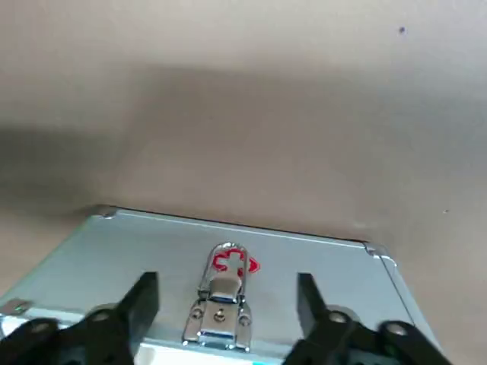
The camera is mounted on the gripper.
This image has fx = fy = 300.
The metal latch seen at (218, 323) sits 0.021 m from the gripper's fingertips.
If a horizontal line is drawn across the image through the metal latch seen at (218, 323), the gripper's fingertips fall above it.
